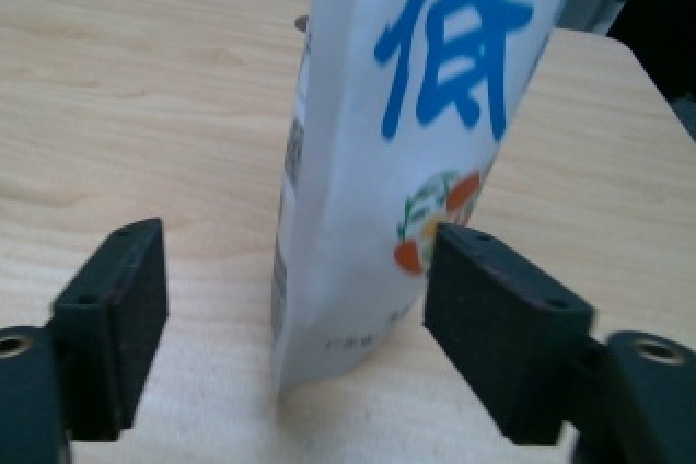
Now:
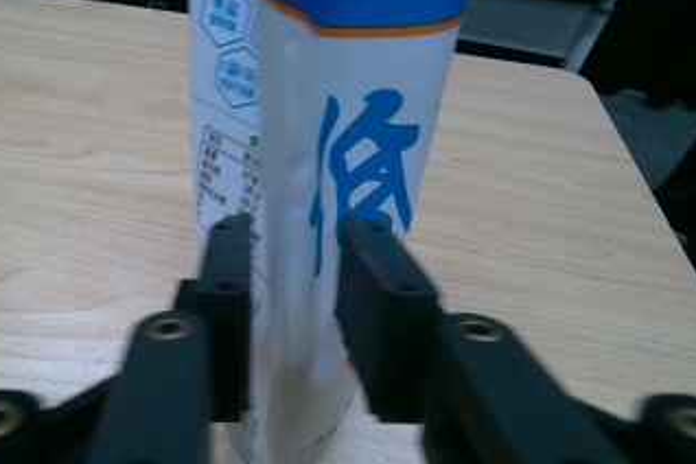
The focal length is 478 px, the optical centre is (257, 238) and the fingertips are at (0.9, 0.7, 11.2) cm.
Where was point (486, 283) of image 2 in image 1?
[543, 221]
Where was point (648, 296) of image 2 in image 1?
out of view
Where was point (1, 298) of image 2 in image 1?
[70, 219]
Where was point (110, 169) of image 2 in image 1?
[164, 109]
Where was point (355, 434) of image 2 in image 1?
[418, 345]
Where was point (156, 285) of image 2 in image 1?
[223, 213]
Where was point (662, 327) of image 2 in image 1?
out of view
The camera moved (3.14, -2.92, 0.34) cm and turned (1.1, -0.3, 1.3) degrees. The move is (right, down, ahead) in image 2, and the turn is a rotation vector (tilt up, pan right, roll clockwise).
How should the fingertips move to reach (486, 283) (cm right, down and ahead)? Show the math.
Same point in image 1: (543, 221)
Lens distortion: small
Without the rotation = (543, 221) rotated by (-1.1, 0.3, -1.3) degrees = (546, 224)
Shift in x = 546 − 486 = 60 px
Pixels from centre = 546 − 257 = 289 px
Depth = (focal length × move right − pixels from centre × move ahead) ÷ shift = (478 × 3.14 − 289 × 0.34) ÷ 60 = (1500.92 − 98.26) ÷ 60 = 1402.66 ÷ 60 = 23.4 cm
Right of the camera = (x − centre x) × depth ÷ focal length = (486 − 257) × 23.4 ÷ 478 = 11.2 cm
Down from the camera = (y − centre y) × depth ÷ focal length = (283 − 238) × 23.4 ÷ 478 = 2.2 cm
Offset = (right, down, depth) − fingertips = (11.2, 2.2, 23.4) − (0.9, 0.7, 11.2) = (10.3, 1.5, 12.2) cm
Between the fingers? no
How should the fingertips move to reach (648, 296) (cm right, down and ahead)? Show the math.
Same point in image 1: out of view, so can't triangulate
Depth by eye ≈ 23.0 cm
Right of the camera ≈ 19.1 cm
Down from the camera ≈ 2.8 cm
Offset = (right, down, depth) − fingertips = (19.1, 2.8, 23.0) − (0.9, 0.7, 11.2) = (18.2, 2.1, 11.8) cm
Between the fingers? no
